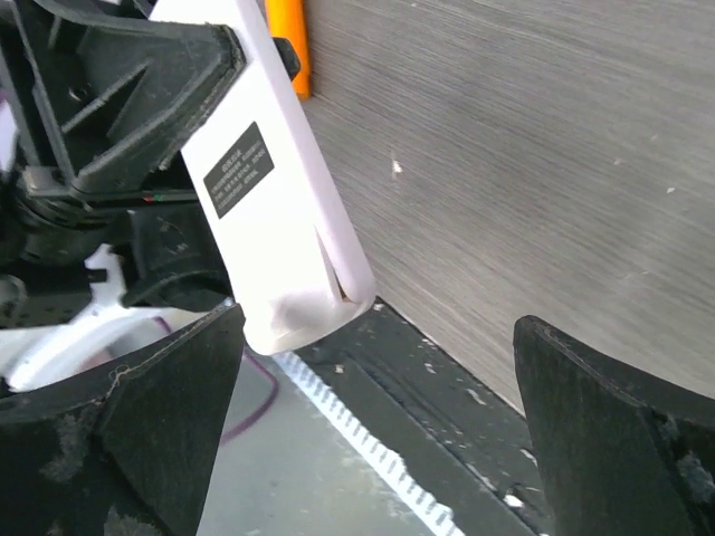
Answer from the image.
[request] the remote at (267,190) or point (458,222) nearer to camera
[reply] The remote at (267,190).
